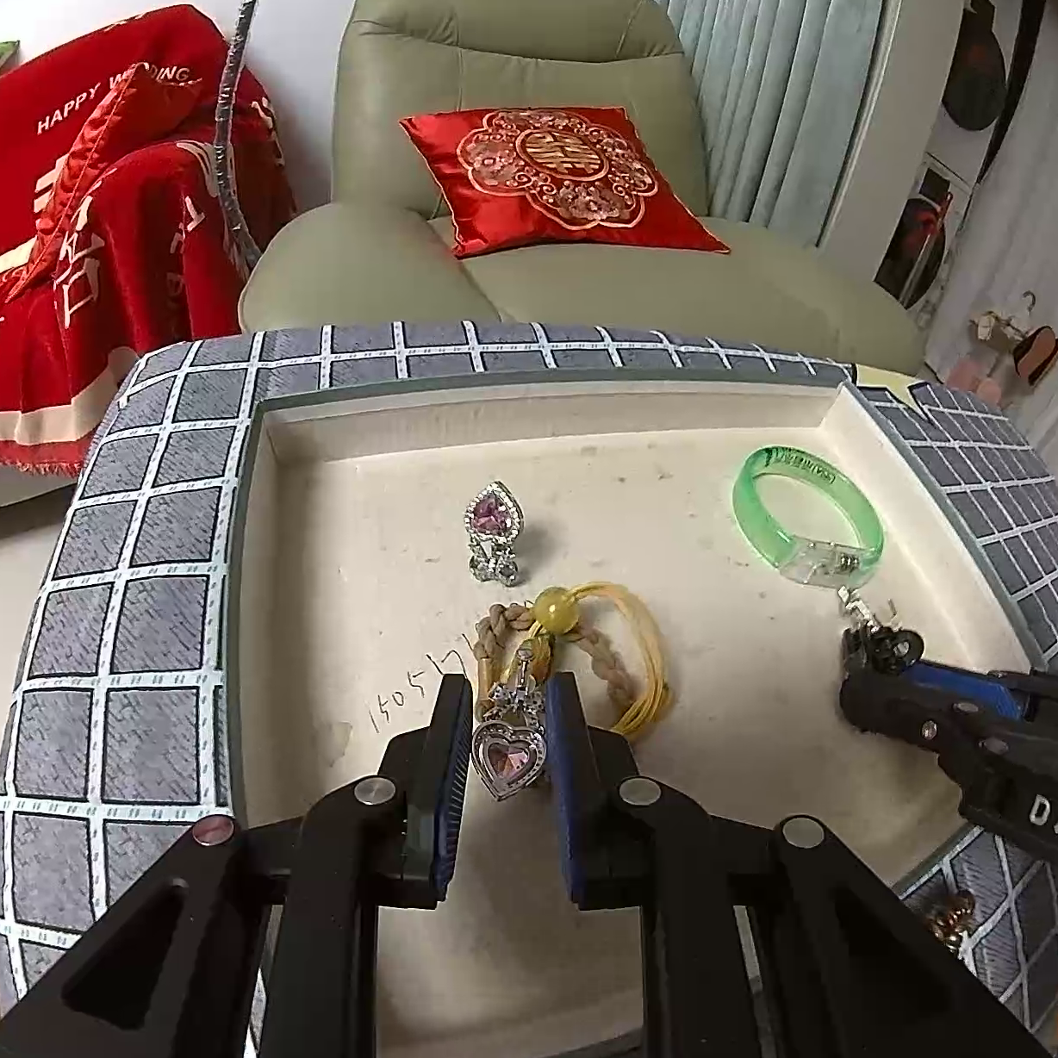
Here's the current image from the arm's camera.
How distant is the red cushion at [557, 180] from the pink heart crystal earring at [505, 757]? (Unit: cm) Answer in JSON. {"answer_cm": 76.0}
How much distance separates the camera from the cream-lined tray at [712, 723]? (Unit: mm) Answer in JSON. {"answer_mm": 152}
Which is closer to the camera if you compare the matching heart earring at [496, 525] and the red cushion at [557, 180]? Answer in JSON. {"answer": "matching heart earring"}
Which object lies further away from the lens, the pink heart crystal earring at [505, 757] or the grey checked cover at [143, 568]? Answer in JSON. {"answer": "grey checked cover"}
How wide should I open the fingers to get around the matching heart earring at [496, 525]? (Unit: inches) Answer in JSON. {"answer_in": 0.7}
